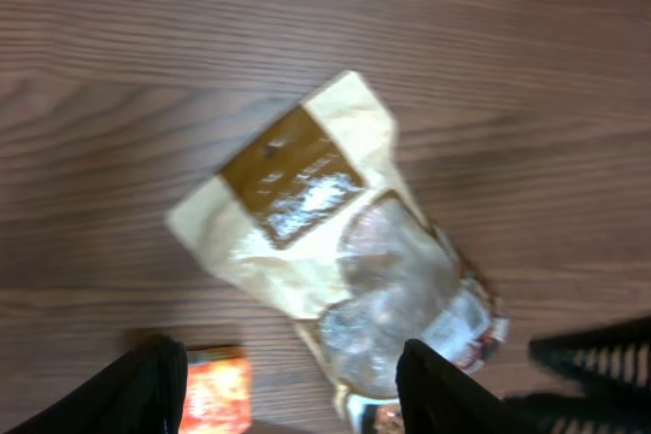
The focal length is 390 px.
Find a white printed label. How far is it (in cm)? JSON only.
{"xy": [458, 326], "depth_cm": 26.0}
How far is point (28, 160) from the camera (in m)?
0.224
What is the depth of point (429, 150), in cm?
28.4
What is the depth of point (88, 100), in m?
0.227
